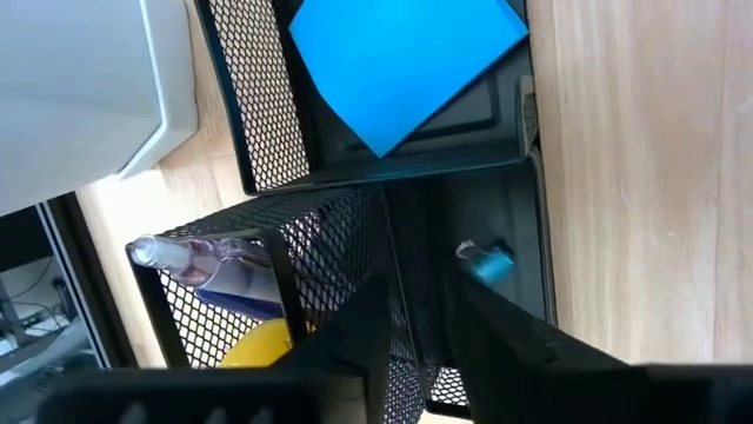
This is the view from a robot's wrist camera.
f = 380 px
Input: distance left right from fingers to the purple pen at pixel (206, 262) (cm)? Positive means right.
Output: -4.6
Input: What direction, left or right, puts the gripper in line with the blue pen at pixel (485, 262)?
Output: right
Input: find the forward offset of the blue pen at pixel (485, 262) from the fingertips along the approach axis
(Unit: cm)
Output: 5.2
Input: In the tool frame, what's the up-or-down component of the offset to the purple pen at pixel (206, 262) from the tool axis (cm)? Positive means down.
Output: -1.9
